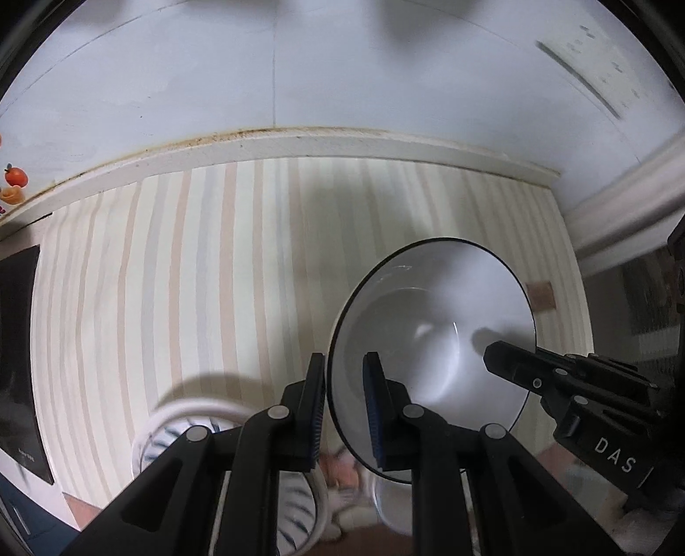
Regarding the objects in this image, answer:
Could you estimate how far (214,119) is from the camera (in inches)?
9.79

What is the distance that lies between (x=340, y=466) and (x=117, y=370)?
27.2cm

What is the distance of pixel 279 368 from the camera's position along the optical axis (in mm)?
253

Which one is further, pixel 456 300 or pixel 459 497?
pixel 456 300

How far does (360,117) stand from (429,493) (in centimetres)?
34.9

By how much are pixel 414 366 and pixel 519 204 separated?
1.292 ft

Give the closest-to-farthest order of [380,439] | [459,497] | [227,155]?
[459,497], [380,439], [227,155]

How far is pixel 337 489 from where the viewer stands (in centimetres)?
22.1

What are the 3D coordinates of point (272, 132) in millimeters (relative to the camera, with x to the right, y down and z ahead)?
(-85, -178, 286)

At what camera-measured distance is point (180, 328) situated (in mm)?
244

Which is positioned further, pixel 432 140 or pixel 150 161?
pixel 432 140

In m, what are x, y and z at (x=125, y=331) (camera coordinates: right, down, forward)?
(-0.247, 0.058, 0.228)

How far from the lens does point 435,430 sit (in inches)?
2.53

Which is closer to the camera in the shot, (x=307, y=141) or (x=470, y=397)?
(x=470, y=397)

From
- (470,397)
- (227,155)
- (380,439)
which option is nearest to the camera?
(380,439)

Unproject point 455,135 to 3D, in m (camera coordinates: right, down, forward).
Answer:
(0.162, -0.207, 0.325)

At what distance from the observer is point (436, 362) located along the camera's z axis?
0.505ft

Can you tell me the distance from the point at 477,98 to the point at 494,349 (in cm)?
30.5

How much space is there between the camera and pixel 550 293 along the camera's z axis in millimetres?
343

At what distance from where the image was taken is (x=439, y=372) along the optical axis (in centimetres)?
15.3

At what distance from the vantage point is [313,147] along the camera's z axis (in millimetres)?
318

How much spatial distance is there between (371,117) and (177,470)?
0.36 m

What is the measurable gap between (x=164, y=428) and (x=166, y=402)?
5.0 cm
